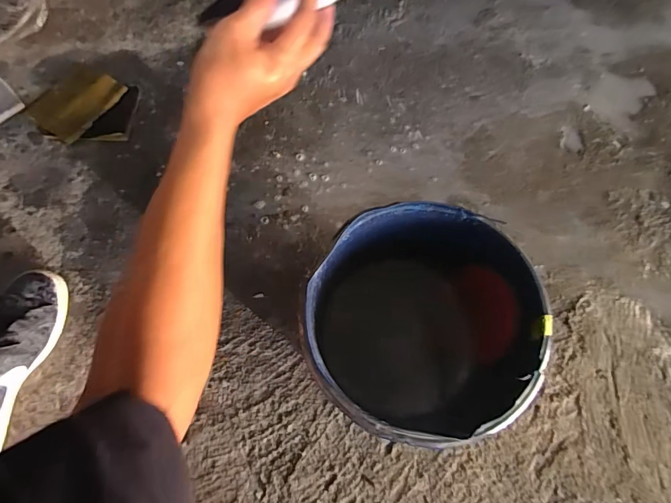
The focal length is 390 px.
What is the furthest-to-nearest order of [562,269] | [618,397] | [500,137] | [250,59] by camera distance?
[500,137], [562,269], [618,397], [250,59]

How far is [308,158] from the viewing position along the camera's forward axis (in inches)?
26.13

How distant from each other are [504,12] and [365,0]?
0.284m

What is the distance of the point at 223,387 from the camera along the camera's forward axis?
0.537 meters

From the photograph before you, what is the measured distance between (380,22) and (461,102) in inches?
9.22

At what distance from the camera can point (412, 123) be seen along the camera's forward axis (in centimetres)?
69.3

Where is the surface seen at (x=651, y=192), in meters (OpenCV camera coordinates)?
(0.536, -0.100, 0.663)

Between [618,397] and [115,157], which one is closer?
[618,397]

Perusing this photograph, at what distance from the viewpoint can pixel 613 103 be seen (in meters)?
0.722

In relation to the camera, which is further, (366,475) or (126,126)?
(126,126)

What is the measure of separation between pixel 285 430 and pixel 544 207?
0.533 meters

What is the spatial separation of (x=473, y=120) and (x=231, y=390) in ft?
1.972

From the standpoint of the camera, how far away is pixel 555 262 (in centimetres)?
61.3

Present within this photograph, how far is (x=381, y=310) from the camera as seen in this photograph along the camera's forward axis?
52.9 cm

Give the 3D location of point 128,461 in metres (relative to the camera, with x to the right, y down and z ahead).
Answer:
(-0.108, 0.109, 0.204)

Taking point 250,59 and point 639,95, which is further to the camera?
point 639,95

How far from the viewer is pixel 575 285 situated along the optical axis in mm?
600

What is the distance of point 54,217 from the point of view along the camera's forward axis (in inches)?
24.06

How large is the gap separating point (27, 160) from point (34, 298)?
259mm

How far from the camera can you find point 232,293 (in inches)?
22.73

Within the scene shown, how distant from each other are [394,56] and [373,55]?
4.2 centimetres

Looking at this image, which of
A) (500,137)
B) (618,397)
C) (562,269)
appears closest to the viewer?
(618,397)

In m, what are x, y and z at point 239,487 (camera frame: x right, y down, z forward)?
(-0.122, 0.300, 0.496)
